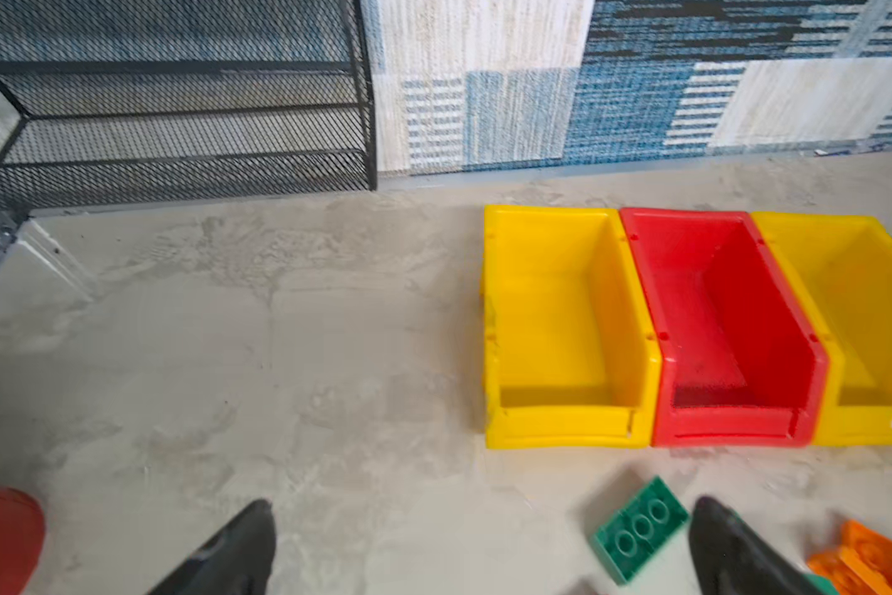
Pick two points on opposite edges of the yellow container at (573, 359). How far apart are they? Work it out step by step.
True size: about 18.0 cm
Edge pixels: (571, 208), (573, 445)
Apparent size = sqrt((573 - 571)^2 + (445 - 208)^2) = 237 px
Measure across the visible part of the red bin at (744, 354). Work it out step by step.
True size: about 18.1 cm
Edge pixels: (713, 212), (745, 444)
Apparent size = sqrt((745 - 713)^2 + (444 - 212)^2) = 234 px
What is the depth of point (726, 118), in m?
0.552
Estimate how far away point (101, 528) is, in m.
0.283
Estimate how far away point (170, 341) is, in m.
0.365
